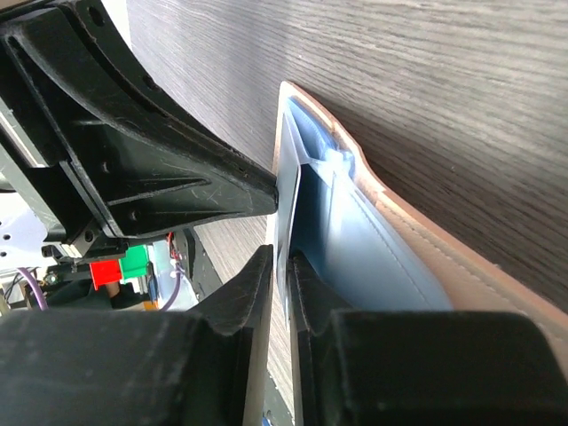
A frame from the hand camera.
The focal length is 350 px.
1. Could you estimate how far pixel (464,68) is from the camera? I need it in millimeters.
86mm
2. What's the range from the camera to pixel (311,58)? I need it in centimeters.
14.1cm
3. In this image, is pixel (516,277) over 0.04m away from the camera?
yes
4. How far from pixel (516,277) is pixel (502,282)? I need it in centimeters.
0.6cm
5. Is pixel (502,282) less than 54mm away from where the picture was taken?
no
